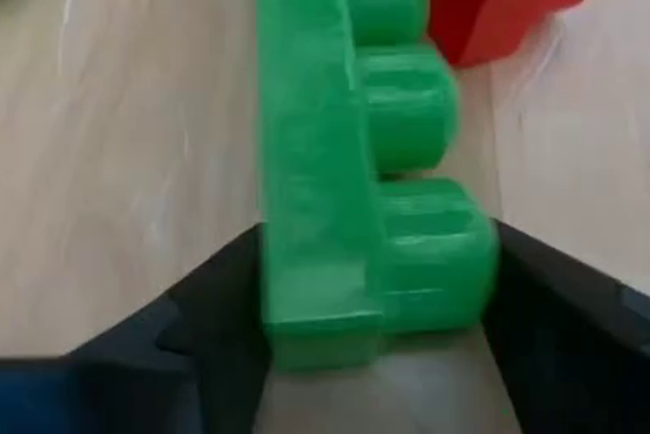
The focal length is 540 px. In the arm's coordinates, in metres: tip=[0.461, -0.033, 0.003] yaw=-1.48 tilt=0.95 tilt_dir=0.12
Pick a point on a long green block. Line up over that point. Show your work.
Long green block: pixel (379, 246)
Going straight down, the gripper lands at: (371, 245)
Gap right in the image: about 0.000 m
Gap up in the image: about -0.011 m
Image right, in the arm's axes = (cos(yaw), sin(yaw)) = (cos(-1.48), sin(-1.48)) = (0.091, -0.996)
Image up, in the arm's axes = (-sin(yaw), cos(yaw)) = (0.996, 0.091)
Move = gap right * image right + gap up * image up = 0.000 * (0.091, -0.996) + (-0.011) * (0.996, 0.091) = (-0.011, -0.001) m
Goal = tip + move = (0.461, -0.033) + (-0.011, -0.001) = (0.450, -0.034) m
Length of the move = sqrt((-0.011)^2 + (-0.001)^2) = 0.011 m
Lined up already (within 0.02 m)? 0.011 < 0.02, so yes
